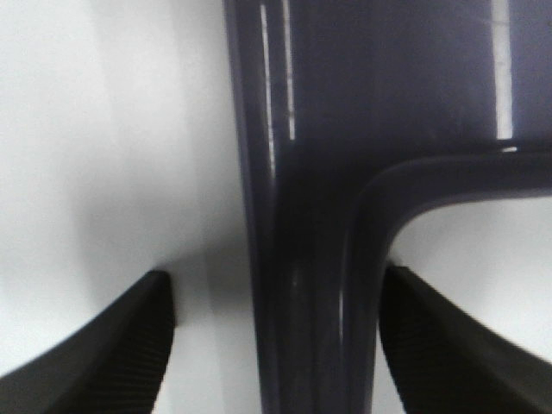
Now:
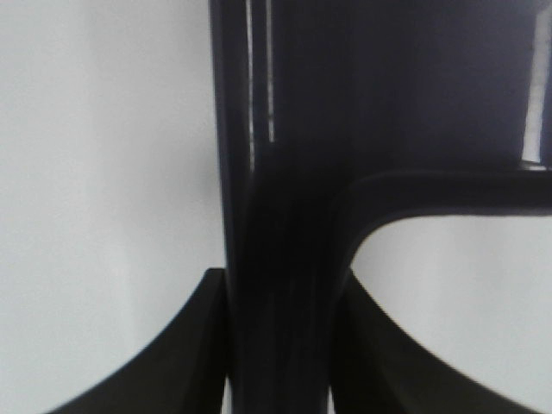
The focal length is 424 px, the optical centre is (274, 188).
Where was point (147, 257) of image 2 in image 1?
hidden
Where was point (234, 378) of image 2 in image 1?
moved
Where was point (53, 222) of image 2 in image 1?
out of view
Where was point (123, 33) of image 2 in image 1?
out of view
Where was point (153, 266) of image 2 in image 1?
hidden
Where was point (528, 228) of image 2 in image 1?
out of view
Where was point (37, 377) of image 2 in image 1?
out of view
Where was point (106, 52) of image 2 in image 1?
out of view
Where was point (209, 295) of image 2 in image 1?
on the gripper
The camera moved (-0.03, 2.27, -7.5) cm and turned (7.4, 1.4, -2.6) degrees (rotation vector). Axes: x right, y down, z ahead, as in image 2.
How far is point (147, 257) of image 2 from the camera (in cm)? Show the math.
Same point in image 1: hidden, so can't triangulate
Depth ~ 19.6 cm
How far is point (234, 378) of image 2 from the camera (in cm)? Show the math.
Same point in image 1: it moved, so can't triangulate
Depth ~ 12.6 cm
